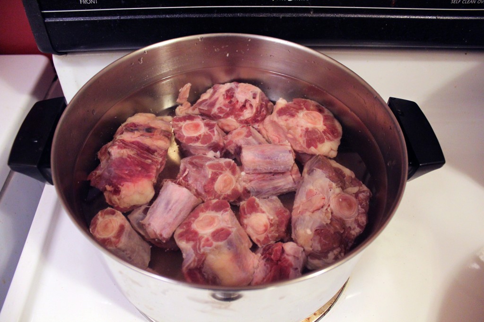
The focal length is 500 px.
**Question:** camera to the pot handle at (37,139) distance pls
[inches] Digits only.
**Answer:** 16.1

